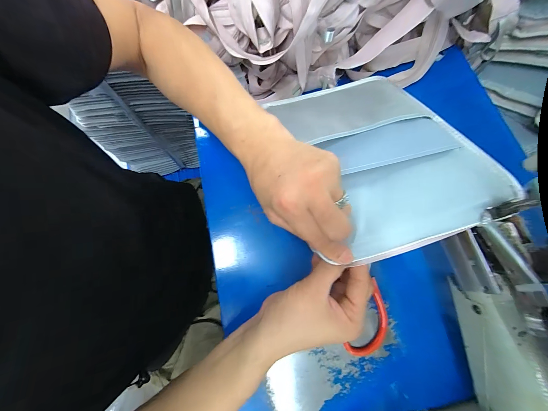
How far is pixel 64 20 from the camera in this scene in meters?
0.197

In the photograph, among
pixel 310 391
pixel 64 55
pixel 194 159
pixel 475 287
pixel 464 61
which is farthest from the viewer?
pixel 194 159

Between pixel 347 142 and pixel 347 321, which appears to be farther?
pixel 347 142

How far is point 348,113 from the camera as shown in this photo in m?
0.333

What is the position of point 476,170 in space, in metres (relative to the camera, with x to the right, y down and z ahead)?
(0.222, -0.038, 0.254)

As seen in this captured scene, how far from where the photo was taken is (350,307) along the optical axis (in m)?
0.225

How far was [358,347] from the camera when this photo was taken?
0.326 metres

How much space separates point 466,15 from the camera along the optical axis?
0.447 metres

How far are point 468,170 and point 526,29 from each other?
18.42 inches

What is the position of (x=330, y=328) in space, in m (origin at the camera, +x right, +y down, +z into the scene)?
(0.053, 0.116, 0.218)

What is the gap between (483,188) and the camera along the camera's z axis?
241 millimetres

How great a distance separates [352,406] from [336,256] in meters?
0.244

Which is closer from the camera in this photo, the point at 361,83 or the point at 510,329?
the point at 510,329

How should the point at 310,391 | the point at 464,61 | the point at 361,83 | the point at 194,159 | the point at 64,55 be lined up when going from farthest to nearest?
the point at 194,159, the point at 464,61, the point at 361,83, the point at 310,391, the point at 64,55

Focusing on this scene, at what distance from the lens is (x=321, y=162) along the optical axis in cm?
19.3

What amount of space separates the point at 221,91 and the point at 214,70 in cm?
3.2

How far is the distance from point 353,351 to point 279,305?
0.180m

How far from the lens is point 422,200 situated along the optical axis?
0.245 metres

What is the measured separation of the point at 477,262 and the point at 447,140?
0.469 ft

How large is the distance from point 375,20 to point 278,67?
17.8 cm

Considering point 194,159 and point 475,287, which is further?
point 194,159

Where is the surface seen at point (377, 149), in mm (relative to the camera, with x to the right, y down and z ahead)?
(122, -65, 272)

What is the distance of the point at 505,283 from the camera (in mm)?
221
